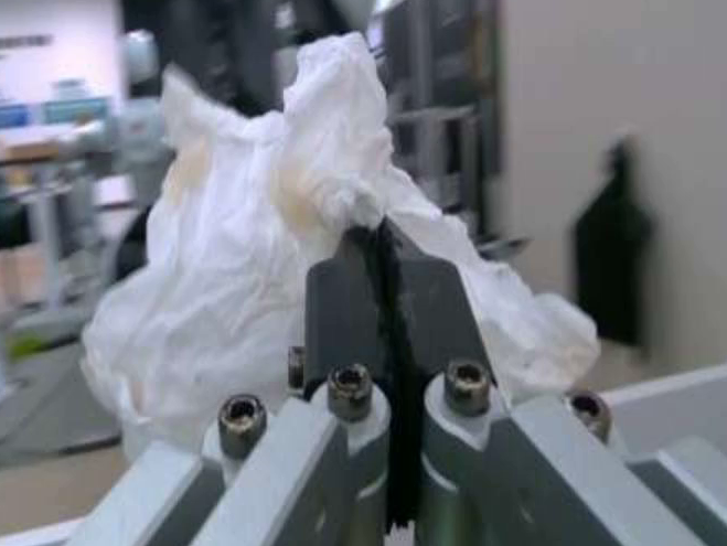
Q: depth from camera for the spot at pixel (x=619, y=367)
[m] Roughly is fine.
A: The camera is 1.5 m from the spot at pixel (x=619, y=367).
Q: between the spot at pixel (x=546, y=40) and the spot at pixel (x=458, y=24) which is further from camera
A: The spot at pixel (x=458, y=24).
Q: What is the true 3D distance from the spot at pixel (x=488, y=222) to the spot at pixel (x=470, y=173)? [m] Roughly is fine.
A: Straight line: 0.2 m.
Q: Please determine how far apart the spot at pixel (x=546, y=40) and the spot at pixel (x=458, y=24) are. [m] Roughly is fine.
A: Best guess: 0.8 m.
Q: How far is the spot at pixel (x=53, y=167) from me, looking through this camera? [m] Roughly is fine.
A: About 2.3 m.
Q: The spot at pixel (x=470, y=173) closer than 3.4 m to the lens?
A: yes
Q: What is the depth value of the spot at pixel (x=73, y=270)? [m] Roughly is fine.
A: Approximately 2.4 m.
